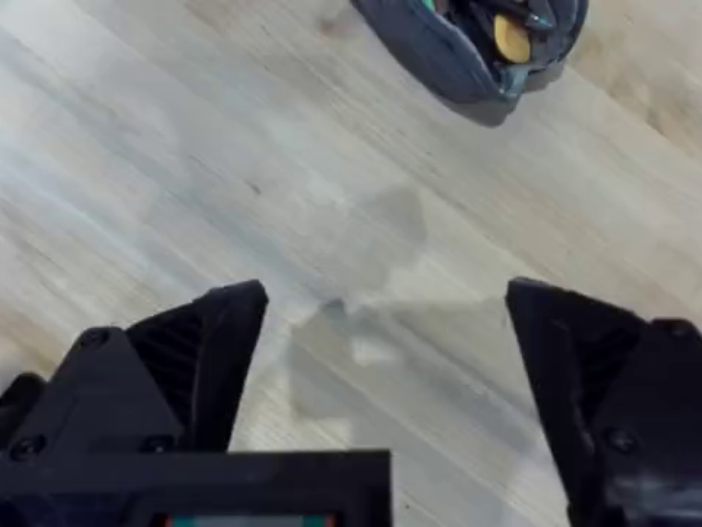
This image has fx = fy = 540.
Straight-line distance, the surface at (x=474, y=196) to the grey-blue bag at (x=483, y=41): 11 centimetres.
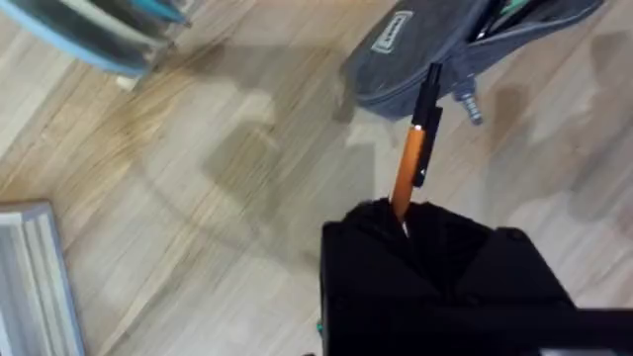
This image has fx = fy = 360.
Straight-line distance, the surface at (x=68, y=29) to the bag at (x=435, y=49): 24 centimetres.
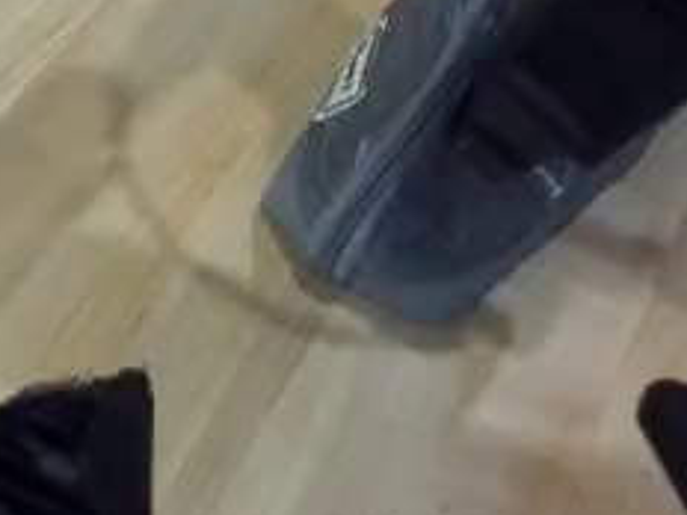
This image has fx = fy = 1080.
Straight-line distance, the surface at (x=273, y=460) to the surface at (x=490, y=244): 10 centimetres.
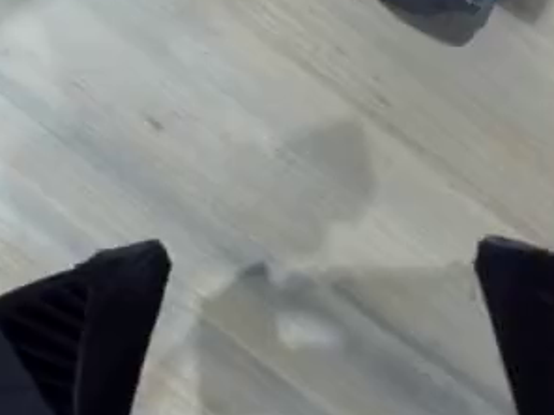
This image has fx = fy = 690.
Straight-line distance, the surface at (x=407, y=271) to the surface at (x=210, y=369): 12 centimetres.
